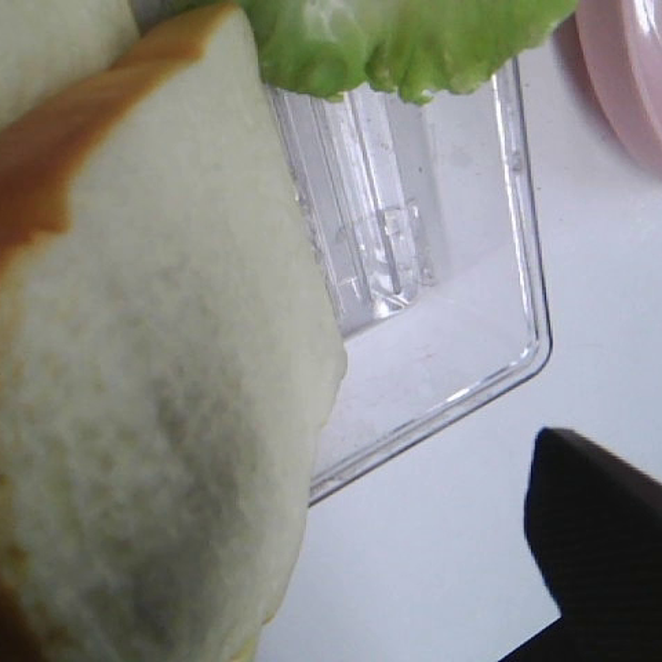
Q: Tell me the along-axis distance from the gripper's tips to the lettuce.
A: 7.7 cm
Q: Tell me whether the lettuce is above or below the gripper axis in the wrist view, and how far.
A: up by 7.1 cm
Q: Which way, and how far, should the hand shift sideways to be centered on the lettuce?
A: right by 3.5 cm
